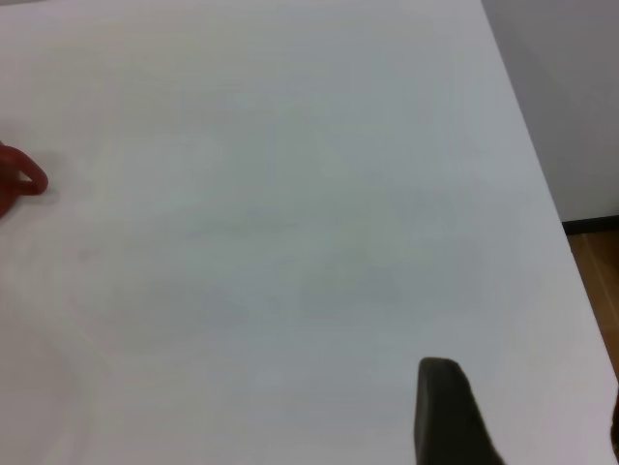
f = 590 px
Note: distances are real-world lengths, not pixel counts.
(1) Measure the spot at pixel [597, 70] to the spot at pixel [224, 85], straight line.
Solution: 26.5 in
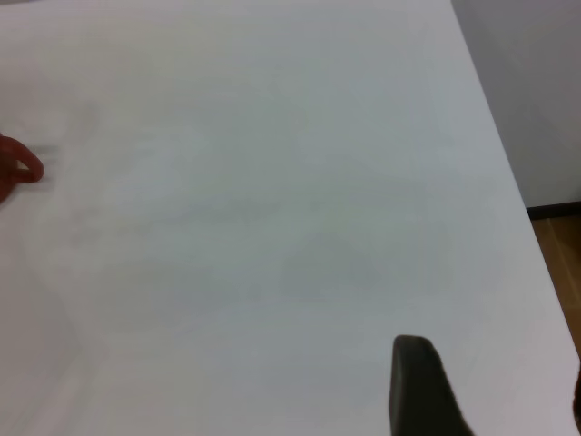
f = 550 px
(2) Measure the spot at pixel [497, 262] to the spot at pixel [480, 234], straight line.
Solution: 1.2 in
